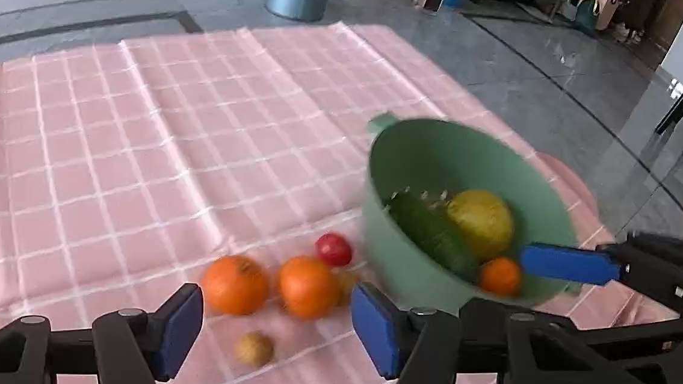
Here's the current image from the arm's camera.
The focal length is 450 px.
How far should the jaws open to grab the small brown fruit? 2.6 cm
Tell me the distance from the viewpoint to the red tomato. 33.9 cm
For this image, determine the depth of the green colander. 39.1 cm
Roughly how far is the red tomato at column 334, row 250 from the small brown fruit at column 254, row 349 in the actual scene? 10.6 cm
